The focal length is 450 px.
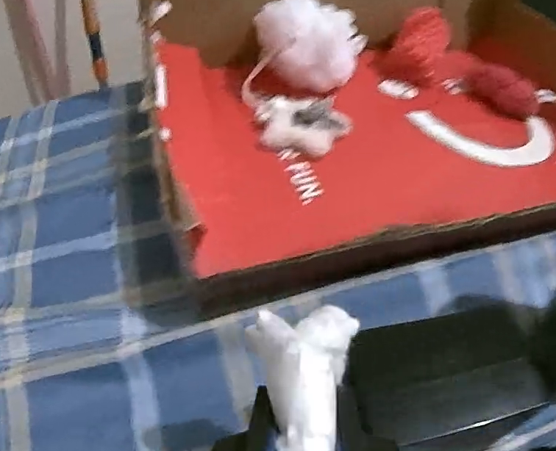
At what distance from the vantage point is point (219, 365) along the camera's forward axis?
0.643 feet

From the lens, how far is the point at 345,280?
217 mm

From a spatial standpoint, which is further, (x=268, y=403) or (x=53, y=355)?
(x=53, y=355)

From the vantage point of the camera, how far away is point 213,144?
284mm

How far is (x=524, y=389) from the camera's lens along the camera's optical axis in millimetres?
122

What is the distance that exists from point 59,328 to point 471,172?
0.275 m

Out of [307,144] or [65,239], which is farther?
[307,144]

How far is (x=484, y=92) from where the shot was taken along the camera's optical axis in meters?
0.359

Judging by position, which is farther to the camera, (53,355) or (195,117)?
(195,117)

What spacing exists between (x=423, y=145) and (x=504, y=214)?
0.376ft

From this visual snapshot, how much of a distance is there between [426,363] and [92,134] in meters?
0.305

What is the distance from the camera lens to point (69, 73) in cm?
112.0

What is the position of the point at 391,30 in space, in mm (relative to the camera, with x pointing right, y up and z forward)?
(108, 197, 409)

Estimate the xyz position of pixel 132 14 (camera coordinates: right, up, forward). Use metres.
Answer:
(-0.391, 0.576, 1.076)

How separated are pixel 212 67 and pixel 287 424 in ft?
1.182

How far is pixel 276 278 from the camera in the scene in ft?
0.657

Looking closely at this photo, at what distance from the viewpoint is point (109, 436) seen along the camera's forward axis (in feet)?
0.566

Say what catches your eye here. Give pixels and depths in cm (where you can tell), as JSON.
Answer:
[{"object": "red yarn ball", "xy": [505, 89], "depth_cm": 34.2}, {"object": "white mesh pouf", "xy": [307, 42]}, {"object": "dark flat box", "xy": [450, 372], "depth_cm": 12.7}, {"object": "small white-grey plush", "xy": [303, 126], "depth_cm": 30.6}, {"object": "red floor", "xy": [376, 167], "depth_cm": 29.2}]
